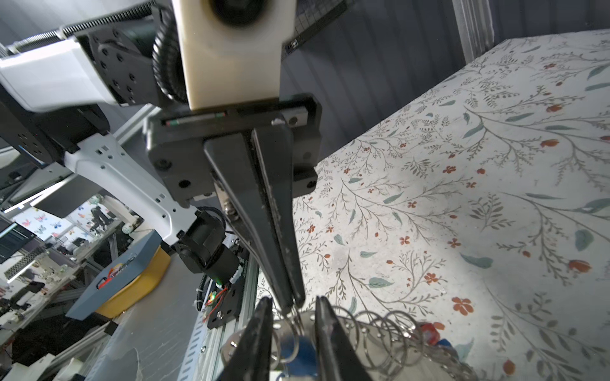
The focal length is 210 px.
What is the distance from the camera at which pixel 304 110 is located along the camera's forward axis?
5.33 inches

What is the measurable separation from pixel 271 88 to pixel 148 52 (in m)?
0.13

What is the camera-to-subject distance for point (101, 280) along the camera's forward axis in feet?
2.42

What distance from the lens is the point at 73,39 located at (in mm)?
196

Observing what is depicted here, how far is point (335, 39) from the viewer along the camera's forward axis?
1.835 feet

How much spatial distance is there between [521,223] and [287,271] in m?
0.28

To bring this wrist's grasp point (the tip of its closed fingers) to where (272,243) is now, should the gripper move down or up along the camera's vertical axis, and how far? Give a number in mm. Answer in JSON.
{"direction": "up", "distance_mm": 26}

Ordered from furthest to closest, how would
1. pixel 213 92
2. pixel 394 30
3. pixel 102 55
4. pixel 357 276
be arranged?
1. pixel 394 30
2. pixel 357 276
3. pixel 102 55
4. pixel 213 92

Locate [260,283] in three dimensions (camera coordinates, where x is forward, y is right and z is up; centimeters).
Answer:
(39.8, -6.2, -17.1)

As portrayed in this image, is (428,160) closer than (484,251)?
No

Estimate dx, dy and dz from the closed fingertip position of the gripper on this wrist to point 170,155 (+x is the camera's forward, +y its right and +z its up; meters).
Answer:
(0.014, -0.061, 0.065)

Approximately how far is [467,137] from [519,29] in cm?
36.1

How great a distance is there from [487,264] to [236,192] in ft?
0.86

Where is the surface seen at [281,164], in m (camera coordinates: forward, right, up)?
(0.107, -0.006, 0.010)

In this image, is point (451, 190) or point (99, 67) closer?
point (99, 67)

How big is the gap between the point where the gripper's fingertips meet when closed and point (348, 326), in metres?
0.06

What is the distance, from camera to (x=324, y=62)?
1.903ft

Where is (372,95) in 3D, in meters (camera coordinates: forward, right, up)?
(0.626, 0.229, 0.247)

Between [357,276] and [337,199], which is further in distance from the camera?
[337,199]

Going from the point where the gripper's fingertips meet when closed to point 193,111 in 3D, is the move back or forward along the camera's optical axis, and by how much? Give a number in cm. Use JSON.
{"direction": "forward", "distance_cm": 2.5}

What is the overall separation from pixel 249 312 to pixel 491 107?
537 mm

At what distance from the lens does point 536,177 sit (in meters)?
0.25

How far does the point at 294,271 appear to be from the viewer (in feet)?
0.30

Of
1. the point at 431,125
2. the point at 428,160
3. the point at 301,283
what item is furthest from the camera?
the point at 431,125

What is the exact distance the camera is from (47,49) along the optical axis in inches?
8.51

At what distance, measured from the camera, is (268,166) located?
10.5 cm

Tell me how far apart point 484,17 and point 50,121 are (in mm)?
906
